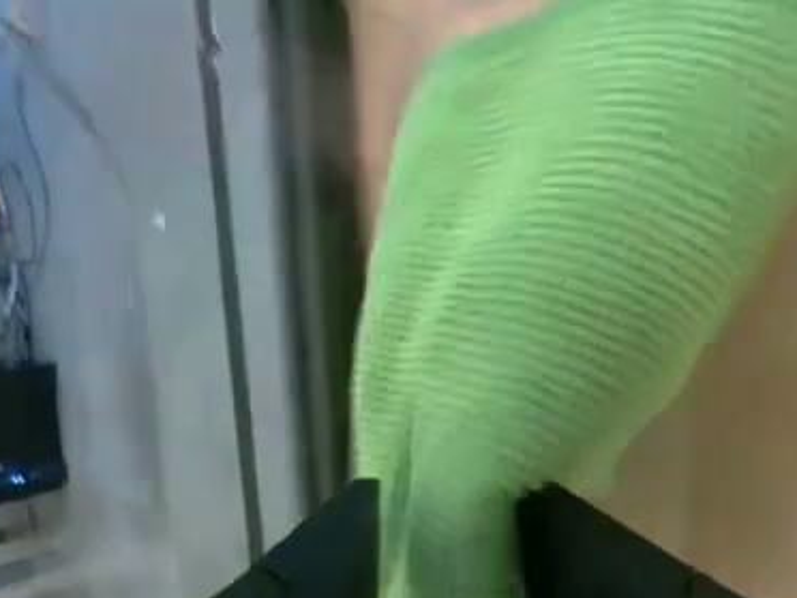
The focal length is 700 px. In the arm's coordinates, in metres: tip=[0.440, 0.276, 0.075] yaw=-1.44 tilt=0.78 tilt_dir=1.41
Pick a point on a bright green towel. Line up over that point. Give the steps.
Bright green towel: pixel (442, 590)
Where the gripper would land: (457, 513)
Error right in the picture ≈ 0.006 m (measured parallel to the ground, though from here the point appears left of the landing spot)
Error up in the picture ≈ -0.007 m
Picture right, in the arm's axes = (cos(yaw), sin(yaw)) = (cos(-1.44), sin(-1.44)) = (0.130, -0.991)
Picture up, in the arm's axes = (-sin(yaw), cos(yaw)) = (0.991, 0.130)
Move = error right * picture right + error up * picture up = 0.006 * (0.130, -0.991) + (-0.007) * (0.991, 0.130) = (-0.006, -0.007) m
New position = tip + move = (0.440, 0.276) + (-0.006, -0.007) = (0.434, 0.269) m
Length of the move = sqrt((-0.006)^2 + (-0.007)^2) = 0.009 m
Lined up before moving (within 0.02 m)? 0.009 < 0.02, so yes
